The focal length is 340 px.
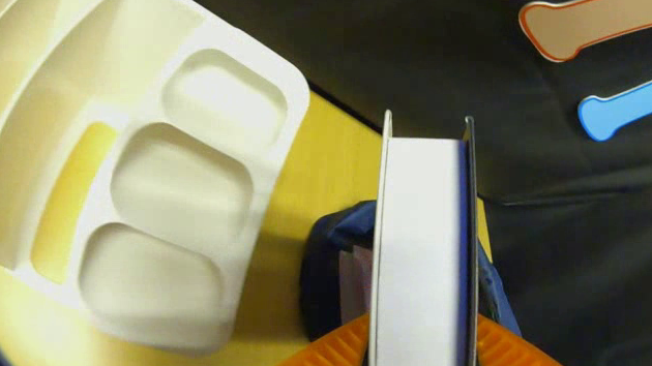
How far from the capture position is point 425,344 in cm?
9.8

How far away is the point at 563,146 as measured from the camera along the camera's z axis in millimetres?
525

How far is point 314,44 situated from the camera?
17.04 inches

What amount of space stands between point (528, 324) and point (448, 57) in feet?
2.51

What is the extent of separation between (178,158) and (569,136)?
0.63m

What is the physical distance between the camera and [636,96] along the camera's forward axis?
346 mm

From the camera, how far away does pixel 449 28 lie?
0.35 meters

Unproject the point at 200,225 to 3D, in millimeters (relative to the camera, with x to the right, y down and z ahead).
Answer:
(-95, 35, 233)

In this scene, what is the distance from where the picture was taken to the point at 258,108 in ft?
0.93

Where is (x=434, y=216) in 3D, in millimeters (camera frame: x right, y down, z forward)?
(40, 14, 117)

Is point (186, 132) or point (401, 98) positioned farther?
point (401, 98)

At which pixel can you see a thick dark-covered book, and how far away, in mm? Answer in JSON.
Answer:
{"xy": [422, 292], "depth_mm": 107}

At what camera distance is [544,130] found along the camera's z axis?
1.623ft

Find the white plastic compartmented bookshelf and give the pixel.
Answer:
(126, 136)

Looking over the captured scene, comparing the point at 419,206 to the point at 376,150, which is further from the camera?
the point at 376,150

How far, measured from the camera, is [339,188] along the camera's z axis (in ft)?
1.82

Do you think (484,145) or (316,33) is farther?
(484,145)

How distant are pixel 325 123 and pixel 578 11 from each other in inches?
17.33

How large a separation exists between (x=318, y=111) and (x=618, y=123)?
22.01 inches
